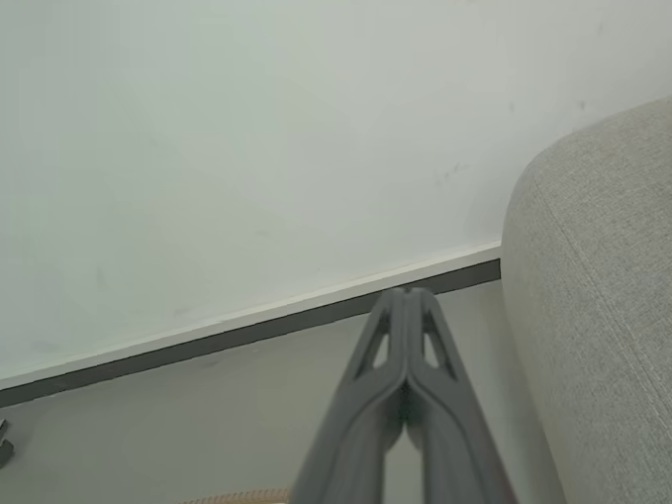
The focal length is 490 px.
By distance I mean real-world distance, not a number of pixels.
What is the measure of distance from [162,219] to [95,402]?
15.92 inches

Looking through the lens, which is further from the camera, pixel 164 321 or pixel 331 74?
pixel 164 321

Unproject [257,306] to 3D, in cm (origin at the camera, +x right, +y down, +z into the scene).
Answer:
(-13.0, 9.1, 83.8)

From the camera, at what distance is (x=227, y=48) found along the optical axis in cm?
60.6

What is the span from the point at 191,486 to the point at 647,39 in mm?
838

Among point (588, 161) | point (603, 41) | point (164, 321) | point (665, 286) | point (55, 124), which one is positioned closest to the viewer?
point (665, 286)

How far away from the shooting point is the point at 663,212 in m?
0.26

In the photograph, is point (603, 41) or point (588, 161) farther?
point (603, 41)

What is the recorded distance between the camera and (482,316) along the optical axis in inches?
28.51

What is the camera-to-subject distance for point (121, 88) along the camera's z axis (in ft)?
2.12

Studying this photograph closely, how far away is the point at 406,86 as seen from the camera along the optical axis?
61.2 centimetres

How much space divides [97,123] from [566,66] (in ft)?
1.97

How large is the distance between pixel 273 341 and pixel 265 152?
34.7cm

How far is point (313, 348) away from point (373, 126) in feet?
1.24

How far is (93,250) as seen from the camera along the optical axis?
793 millimetres

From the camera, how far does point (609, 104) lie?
0.59 metres

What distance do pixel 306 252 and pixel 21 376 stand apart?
61.0 cm

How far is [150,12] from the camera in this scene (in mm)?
593

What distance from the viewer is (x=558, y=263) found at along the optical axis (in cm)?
31.1

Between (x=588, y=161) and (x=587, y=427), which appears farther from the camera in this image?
(x=588, y=161)

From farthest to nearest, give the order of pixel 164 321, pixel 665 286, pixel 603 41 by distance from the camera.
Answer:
1. pixel 164 321
2. pixel 603 41
3. pixel 665 286

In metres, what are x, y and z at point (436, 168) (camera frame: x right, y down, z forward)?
(0.140, -0.118, 0.672)

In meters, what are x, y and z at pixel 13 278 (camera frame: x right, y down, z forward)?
(-0.507, 0.043, 0.836)
